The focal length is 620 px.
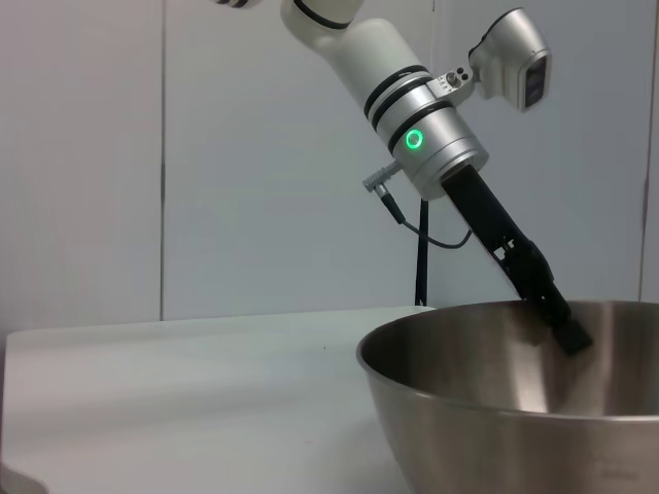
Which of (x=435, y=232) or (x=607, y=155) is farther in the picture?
(x=435, y=232)

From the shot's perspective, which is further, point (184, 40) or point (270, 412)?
point (184, 40)

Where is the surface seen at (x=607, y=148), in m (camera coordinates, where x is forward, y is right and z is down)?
(0.733, 0.315, -0.116)

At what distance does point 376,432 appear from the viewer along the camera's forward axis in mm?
509

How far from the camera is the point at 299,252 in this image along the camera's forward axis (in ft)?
3.179

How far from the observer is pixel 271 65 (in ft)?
2.983

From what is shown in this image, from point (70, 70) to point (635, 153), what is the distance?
689 mm

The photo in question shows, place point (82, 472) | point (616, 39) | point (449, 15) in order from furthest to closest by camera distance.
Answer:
point (449, 15)
point (616, 39)
point (82, 472)

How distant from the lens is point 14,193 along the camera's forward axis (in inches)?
31.31

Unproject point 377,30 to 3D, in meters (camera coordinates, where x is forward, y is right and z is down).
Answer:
(0.520, 0.034, -0.181)

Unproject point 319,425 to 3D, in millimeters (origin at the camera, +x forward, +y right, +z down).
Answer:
(524, -14, 149)

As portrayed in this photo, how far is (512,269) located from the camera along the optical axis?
466 mm

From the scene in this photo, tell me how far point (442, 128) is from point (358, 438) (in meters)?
0.255

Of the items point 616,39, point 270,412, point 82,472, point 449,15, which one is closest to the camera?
point 82,472

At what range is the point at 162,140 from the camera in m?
0.859

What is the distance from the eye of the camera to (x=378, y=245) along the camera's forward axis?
1.029 meters

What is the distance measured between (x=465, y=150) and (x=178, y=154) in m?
0.508

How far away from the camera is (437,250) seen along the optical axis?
1056mm

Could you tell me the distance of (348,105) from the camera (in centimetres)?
96.9

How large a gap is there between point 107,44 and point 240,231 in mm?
304

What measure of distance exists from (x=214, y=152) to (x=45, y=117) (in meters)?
0.218

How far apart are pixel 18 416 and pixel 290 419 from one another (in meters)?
0.227
